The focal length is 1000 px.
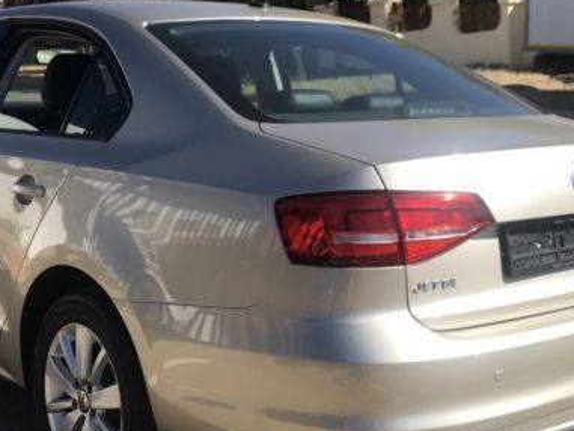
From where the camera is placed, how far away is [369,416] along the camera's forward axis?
2.59m

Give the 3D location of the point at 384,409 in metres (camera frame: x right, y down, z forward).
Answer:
(0.25, 0.50, 2.59)

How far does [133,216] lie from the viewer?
119 inches

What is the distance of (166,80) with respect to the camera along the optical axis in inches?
126

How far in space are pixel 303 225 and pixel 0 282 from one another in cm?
146

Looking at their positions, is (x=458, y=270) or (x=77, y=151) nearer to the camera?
(x=458, y=270)

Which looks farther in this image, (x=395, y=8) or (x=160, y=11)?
(x=395, y=8)

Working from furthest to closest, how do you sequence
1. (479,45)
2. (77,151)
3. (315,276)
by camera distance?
(479,45)
(77,151)
(315,276)

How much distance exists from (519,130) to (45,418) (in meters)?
1.87

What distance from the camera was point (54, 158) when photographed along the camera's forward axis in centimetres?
338

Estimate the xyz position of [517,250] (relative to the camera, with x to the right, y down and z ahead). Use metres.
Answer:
(0.65, 0.10, 2.83)

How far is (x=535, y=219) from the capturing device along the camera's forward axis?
2.86m

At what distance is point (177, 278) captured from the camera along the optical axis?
2864mm

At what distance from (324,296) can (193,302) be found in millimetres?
423

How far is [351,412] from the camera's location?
2590 mm

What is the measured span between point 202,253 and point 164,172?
32cm

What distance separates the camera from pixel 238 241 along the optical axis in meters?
2.72

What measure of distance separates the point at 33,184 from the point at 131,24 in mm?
649

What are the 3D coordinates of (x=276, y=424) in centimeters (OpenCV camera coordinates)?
(-3, 56, 270)

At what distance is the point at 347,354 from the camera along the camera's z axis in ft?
8.44

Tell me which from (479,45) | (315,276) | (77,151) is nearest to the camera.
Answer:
(315,276)

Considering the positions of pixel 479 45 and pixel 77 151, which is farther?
pixel 479 45

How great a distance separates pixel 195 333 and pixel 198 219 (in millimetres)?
322
